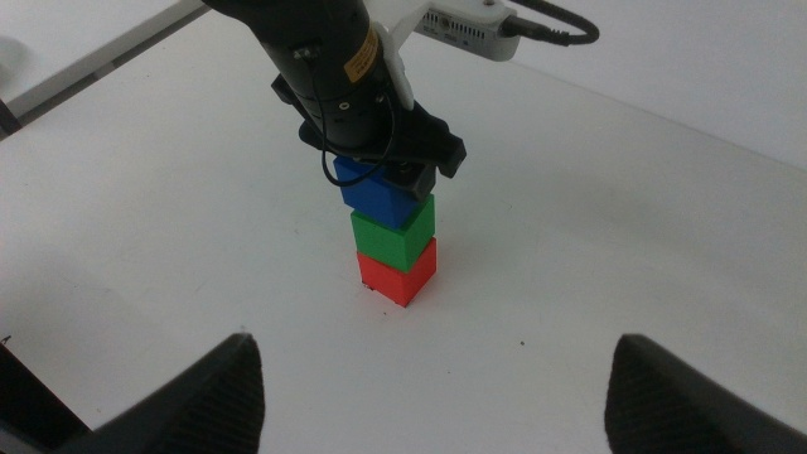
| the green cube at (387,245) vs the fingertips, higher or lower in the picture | higher |
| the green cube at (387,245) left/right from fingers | 2.1cm left |
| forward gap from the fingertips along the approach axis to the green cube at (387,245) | 32.7cm |
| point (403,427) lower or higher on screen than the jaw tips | lower |
